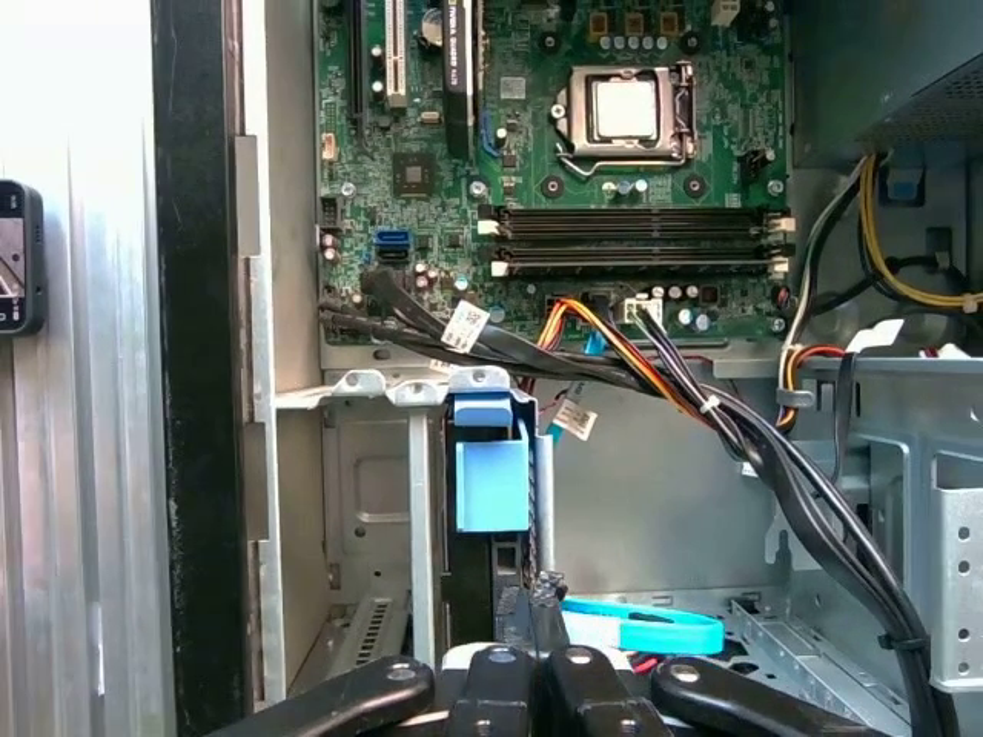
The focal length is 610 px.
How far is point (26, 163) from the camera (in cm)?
31.7
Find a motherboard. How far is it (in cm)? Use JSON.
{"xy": [527, 152], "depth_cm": 31.3}
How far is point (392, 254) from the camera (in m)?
0.31
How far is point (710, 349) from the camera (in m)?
0.33
